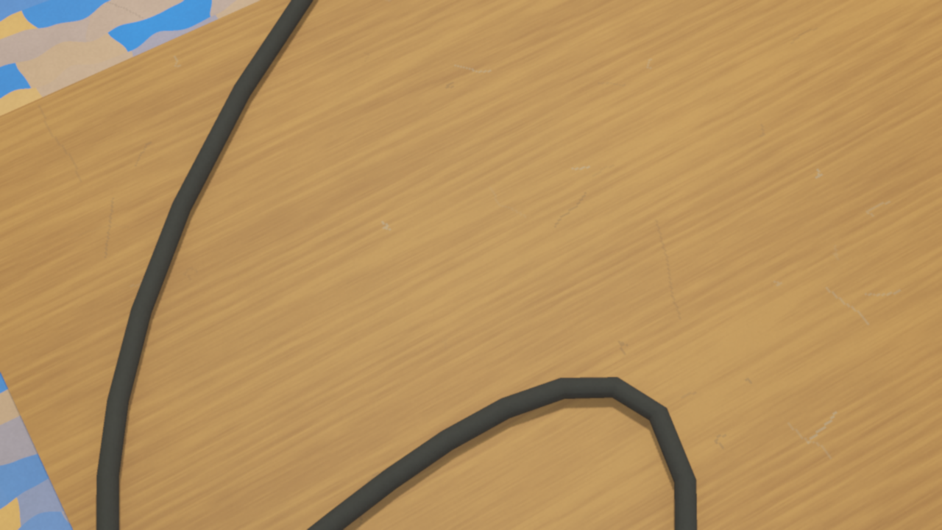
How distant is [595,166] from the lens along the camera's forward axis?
0.352 m

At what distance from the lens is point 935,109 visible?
361mm

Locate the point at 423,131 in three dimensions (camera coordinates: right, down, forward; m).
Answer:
(-0.012, -0.034, 0.357)

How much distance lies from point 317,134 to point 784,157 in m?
0.119

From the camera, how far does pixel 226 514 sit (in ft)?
1.019

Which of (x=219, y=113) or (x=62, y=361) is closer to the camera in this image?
(x=62, y=361)

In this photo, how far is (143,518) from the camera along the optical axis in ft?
1.017

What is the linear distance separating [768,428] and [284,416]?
111 mm

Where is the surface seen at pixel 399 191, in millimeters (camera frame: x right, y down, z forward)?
(-18, -18, 349)

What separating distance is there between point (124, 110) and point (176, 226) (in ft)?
0.135

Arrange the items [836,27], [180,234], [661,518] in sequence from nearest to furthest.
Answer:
1. [661,518]
2. [180,234]
3. [836,27]

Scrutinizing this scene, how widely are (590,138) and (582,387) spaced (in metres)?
0.071

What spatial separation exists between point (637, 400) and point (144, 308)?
0.117 metres

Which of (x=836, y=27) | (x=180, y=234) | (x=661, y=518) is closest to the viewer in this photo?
(x=661, y=518)

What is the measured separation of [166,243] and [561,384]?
0.332 feet

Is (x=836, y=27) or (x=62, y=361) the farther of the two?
(x=836, y=27)

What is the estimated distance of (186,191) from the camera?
13.51 inches

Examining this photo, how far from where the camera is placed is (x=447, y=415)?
1.055 feet

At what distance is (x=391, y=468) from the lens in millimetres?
311

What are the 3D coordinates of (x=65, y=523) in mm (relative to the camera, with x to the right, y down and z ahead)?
(-90, 58, 310)

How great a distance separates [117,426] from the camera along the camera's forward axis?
0.315 metres

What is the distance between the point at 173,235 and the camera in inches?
13.31

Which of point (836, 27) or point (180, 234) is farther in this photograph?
point (836, 27)
